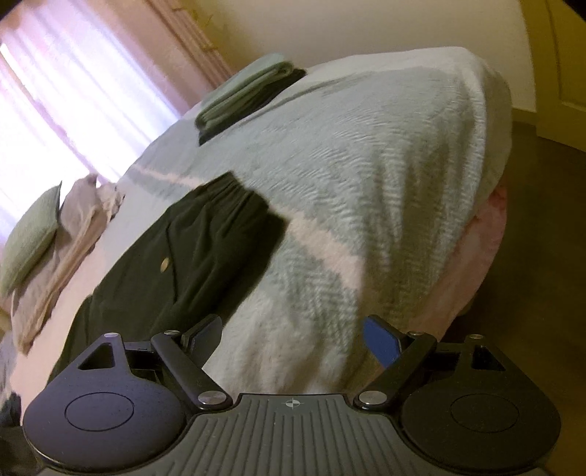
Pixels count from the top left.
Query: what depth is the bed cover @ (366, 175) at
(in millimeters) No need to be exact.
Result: 228 millimetres
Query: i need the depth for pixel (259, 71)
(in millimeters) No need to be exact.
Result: 579 millimetres
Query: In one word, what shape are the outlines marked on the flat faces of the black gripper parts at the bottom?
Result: Oval
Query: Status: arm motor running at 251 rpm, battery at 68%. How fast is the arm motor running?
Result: 251 rpm
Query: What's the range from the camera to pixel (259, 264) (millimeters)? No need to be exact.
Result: 229 millimetres
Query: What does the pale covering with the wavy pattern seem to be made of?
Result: It seems to be made of soft woven fabric.
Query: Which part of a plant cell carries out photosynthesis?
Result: The chloroplast
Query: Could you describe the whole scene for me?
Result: A bed with a pale, patterned cover fills much of the view, with a dark piece of clothing lying crumpled on it and some folded cloth further back. Pillows and a patterned curtain-like cloth are on the left, and a dark floor is on the right. Two black gripper parts reach in from the bottom edge.
